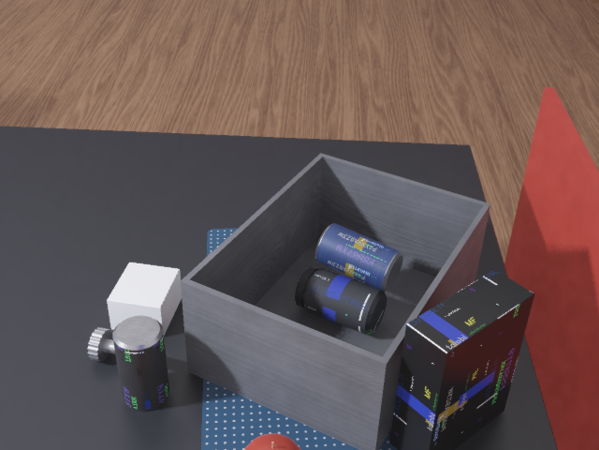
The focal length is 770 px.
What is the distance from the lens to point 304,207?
4.284 ft

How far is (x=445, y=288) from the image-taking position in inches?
42.98

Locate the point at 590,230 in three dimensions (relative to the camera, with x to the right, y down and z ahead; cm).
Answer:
(50.0, 0.9, 132.8)

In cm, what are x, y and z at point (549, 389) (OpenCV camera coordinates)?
(49.0, 32.2, 151.0)

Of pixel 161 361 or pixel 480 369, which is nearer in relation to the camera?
pixel 480 369

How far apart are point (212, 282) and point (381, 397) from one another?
0.976 ft

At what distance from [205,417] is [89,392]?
17.4 cm

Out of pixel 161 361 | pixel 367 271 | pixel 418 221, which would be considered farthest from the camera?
pixel 418 221

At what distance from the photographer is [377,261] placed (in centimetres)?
114.6

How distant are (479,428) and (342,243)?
0.330 metres

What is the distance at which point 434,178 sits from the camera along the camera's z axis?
158.6cm

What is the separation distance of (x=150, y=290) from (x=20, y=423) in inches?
10.41

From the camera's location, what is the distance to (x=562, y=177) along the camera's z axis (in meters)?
1.485

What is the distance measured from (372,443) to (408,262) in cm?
40.7

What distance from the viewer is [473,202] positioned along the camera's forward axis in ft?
3.959

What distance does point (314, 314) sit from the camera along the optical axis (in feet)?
4.039

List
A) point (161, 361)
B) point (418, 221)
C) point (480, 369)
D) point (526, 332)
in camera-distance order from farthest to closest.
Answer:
point (526, 332), point (418, 221), point (161, 361), point (480, 369)

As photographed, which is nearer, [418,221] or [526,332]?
[418,221]

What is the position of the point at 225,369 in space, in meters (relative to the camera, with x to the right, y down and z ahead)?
(-0.104, 0.202, 1.080)

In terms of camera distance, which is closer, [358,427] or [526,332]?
[358,427]

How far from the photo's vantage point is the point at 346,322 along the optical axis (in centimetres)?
117.6

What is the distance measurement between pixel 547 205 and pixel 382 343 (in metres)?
0.588

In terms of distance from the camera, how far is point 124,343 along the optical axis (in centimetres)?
100.0
